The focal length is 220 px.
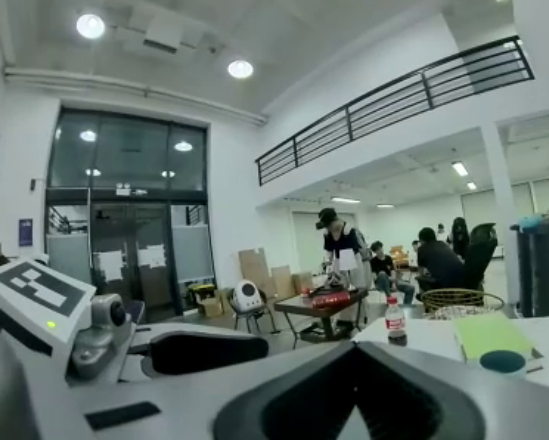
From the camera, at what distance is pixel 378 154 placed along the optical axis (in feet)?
10.465

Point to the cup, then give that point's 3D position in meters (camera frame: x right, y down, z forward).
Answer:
(503,362), at (0.344, 0.233, 0.186)

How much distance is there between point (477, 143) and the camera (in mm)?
2635

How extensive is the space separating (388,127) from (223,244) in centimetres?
427.7

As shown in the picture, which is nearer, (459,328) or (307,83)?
(459,328)

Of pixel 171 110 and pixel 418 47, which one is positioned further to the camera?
pixel 171 110

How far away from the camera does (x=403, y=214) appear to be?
5.655 m

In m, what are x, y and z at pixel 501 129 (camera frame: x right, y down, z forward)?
(2.961, -1.388, 1.925)

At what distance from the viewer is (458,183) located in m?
4.344

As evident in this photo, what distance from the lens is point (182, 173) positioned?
216.93 inches

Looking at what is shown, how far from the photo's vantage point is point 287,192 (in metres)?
5.084

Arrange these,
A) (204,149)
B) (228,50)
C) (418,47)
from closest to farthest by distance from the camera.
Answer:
(418,47) → (228,50) → (204,149)

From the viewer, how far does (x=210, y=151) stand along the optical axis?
560.0cm

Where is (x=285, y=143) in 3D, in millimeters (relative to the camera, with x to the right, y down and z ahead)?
(202, -1772, 5215)

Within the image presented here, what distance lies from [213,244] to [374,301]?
3.730m

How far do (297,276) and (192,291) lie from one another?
2.687m

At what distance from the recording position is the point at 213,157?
18.437ft

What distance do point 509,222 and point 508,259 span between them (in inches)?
18.21
